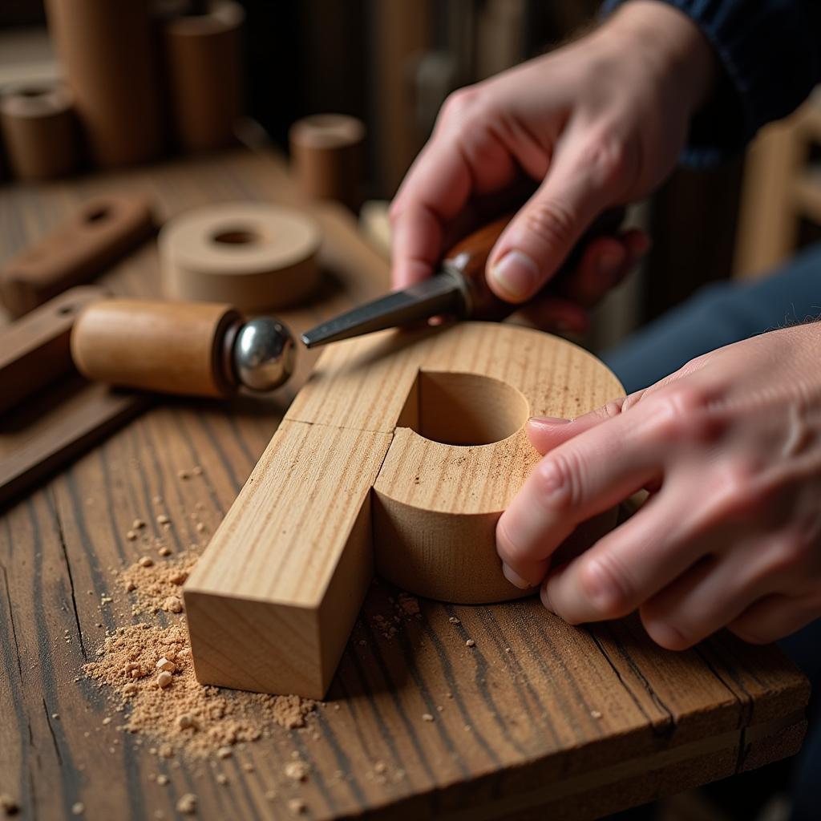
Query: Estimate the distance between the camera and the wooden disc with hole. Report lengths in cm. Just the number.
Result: 69.4
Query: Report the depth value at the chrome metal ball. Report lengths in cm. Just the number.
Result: 57.8
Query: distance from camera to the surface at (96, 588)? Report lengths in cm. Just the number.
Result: 52.2
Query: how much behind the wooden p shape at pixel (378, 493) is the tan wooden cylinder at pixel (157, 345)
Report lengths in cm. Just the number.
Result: 9.8
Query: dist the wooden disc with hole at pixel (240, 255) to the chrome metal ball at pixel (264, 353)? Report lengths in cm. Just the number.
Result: 12.9
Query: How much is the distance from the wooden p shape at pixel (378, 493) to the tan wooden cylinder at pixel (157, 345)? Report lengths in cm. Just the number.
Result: 14.8
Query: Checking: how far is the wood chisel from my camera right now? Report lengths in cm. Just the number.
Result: 60.2
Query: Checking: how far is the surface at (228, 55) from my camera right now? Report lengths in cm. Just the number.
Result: 89.2
